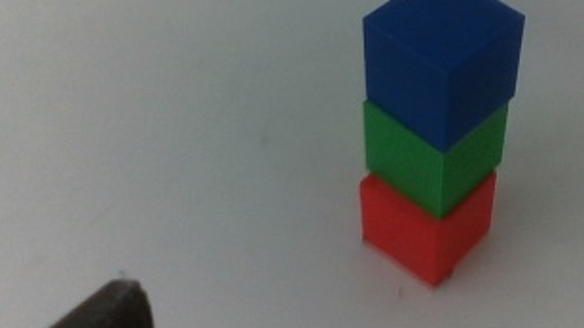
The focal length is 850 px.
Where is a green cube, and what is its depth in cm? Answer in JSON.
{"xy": [431, 175], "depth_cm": 38.8}
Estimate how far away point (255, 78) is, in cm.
54.7
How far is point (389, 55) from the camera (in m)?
0.357
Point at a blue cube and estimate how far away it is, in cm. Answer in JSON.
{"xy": [442, 33], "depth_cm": 35.0}
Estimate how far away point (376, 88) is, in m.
0.378
